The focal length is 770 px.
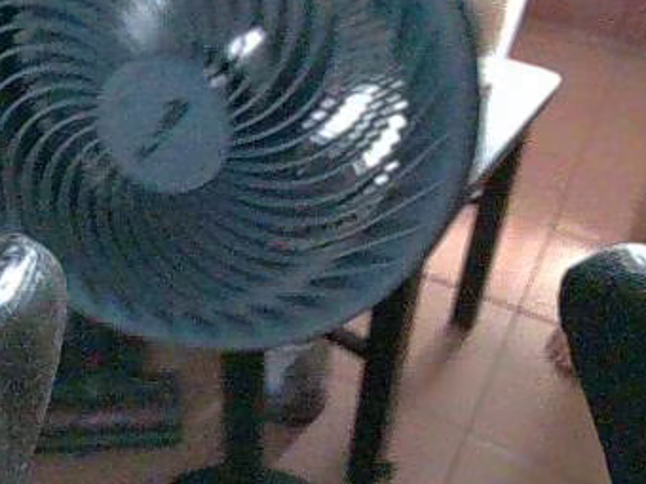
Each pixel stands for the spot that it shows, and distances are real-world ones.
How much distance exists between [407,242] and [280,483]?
62.3 cm

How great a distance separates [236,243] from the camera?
34.6 cm

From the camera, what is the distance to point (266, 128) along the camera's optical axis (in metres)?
0.313

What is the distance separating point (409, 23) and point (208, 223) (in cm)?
12.3

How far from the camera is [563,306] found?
0.104 metres

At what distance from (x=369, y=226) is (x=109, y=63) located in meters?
0.130

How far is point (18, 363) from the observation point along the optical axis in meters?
0.082

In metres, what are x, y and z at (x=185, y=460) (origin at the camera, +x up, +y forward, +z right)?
(-0.263, 0.918, -0.166)

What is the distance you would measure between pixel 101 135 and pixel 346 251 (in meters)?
0.116

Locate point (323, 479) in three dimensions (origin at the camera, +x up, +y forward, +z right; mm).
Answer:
(-284, 924, 0)

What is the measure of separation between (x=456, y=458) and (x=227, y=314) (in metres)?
0.686

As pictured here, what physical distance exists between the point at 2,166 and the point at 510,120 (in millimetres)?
579

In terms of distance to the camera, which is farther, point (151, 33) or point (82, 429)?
point (82, 429)

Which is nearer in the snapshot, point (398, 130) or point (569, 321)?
point (569, 321)

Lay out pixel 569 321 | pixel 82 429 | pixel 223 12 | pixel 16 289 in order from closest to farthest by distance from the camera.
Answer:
pixel 16 289 < pixel 569 321 < pixel 223 12 < pixel 82 429

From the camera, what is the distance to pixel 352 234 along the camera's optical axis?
0.333m

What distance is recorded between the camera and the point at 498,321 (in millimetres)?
1153

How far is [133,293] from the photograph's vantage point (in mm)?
364

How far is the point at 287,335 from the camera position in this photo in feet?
1.183

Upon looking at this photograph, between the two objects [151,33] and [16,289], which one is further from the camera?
[151,33]

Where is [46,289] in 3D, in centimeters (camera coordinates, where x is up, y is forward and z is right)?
(-0.6, 8.9, -3.3)

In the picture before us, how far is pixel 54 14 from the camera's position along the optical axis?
31.7cm

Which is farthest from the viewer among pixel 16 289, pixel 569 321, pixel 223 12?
pixel 223 12
